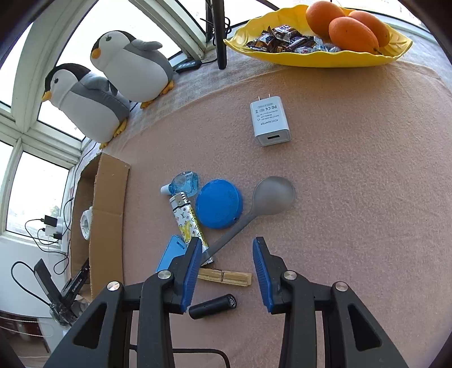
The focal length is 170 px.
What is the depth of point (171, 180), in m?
0.23
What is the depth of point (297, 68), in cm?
17.8
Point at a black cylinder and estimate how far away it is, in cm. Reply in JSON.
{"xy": [226, 302], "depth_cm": 13.9}
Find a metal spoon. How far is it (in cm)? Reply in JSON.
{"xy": [273, 194], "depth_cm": 15.7}
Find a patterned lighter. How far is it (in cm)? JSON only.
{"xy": [184, 214], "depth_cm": 17.7}
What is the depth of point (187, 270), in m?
0.08
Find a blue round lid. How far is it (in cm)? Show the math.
Location: (219, 207)
Opposite edges: (218, 179), (218, 228)
Apparent span = 228 − 179 = 49 px
True span ≈ 4.9 cm
Depth = focal length × true span ÷ apparent span = 170 × 4.9 ÷ 49 = 17.0 cm
